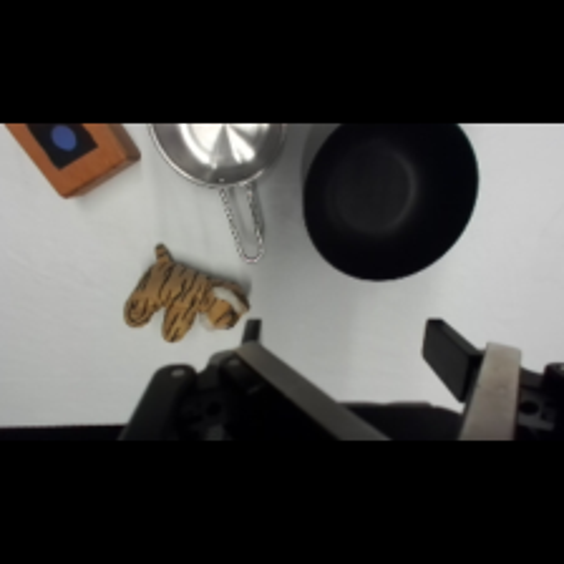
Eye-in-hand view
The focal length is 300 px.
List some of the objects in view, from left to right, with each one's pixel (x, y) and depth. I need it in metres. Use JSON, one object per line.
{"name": "orange box", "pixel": [74, 159], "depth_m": 0.310}
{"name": "tiger plush toy", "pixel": [185, 293], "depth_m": 0.351}
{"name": "stainless steel pan", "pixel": [220, 157], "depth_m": 0.346}
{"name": "black bowl", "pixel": [381, 200], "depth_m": 0.369}

